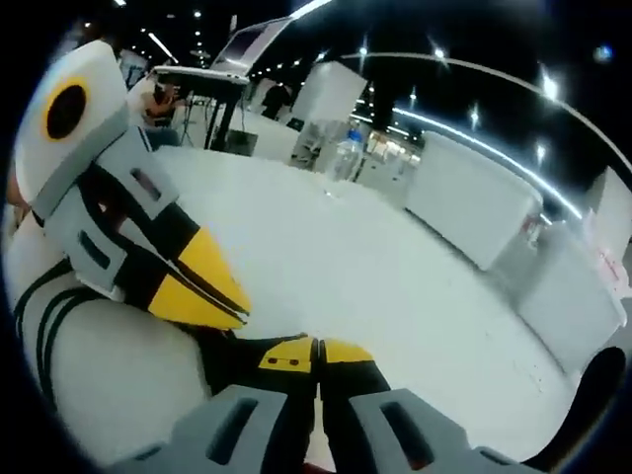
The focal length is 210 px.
### I'm trying to figure out if the spot at pixel 455,293 or the spot at pixel 460,164 is closer to the camera. Which?
the spot at pixel 455,293

### Ranking the spot at pixel 186,321 and the spot at pixel 386,368 by distance from the camera, which comes out farther?
the spot at pixel 386,368

### Which is closer to where the photo was taken from, the spot at pixel 275,362 or the spot at pixel 279,298?
the spot at pixel 275,362

